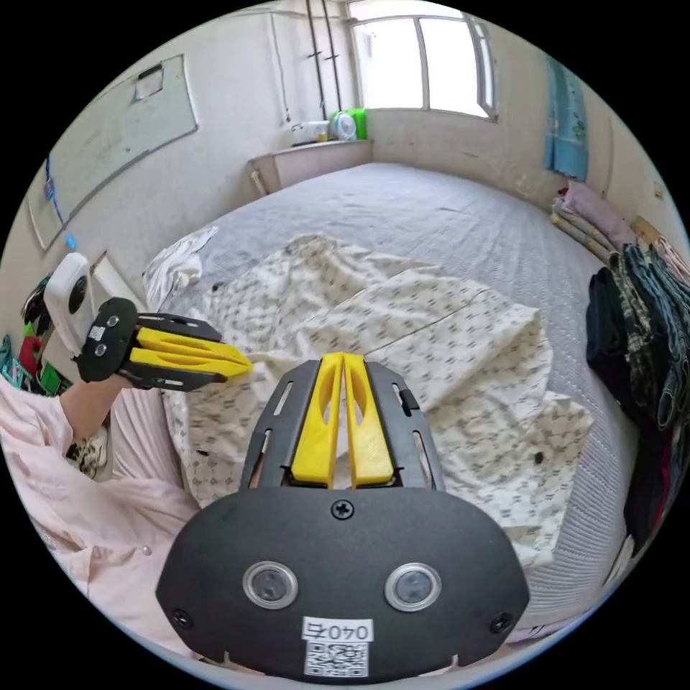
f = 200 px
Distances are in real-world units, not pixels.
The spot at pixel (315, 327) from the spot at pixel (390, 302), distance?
0.109 metres
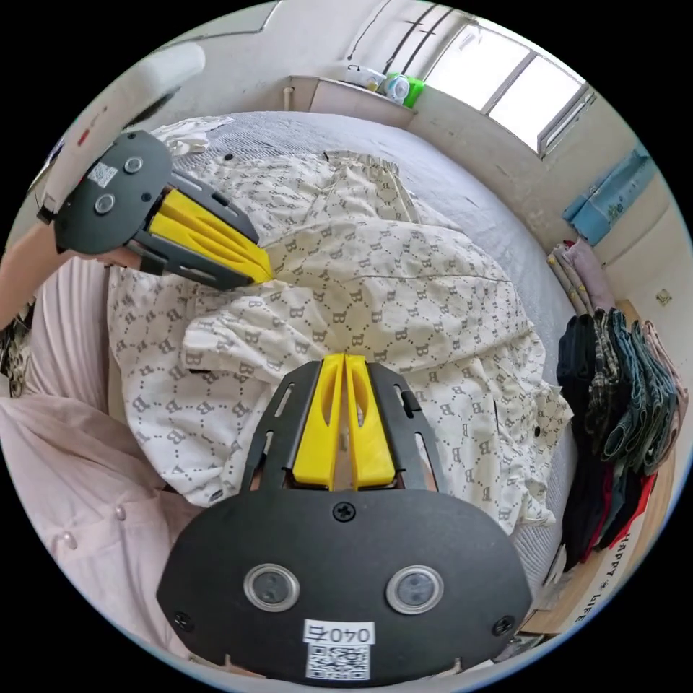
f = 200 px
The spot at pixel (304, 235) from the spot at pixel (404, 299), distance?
0.113 metres
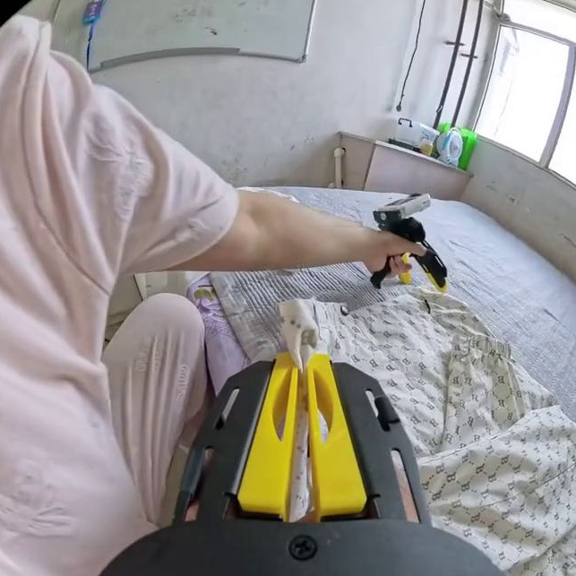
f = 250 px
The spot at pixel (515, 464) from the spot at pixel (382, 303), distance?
0.353 metres
